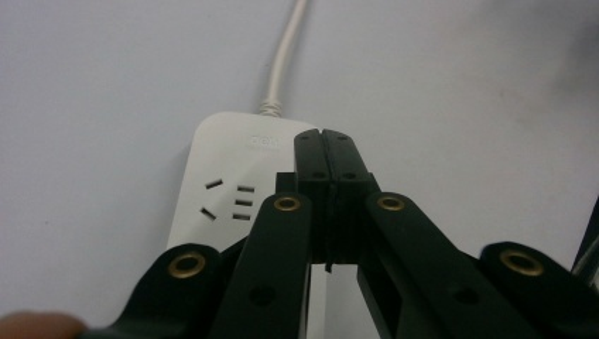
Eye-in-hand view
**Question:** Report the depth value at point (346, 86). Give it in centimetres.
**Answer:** 21.0 cm.

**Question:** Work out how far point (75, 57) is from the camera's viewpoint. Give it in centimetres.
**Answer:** 19.2 cm.

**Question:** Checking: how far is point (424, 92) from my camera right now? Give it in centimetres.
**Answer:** 21.7 cm.

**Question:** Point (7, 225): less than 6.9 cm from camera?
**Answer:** No.

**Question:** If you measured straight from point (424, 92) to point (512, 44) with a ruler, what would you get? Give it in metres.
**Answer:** 0.102 m.

